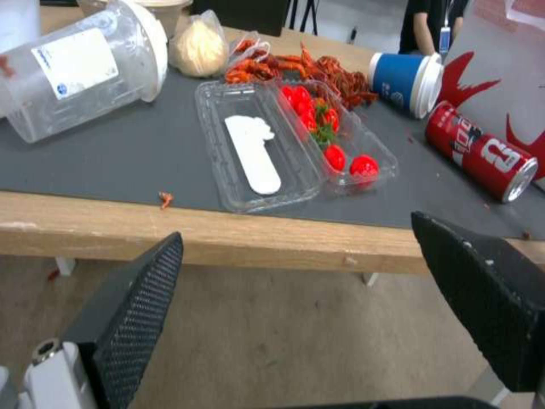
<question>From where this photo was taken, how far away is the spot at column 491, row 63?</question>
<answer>48.2 centimeters.</answer>
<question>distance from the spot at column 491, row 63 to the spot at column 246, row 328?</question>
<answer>86.7 centimeters.</answer>
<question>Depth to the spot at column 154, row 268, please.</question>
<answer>9.5 centimeters.</answer>
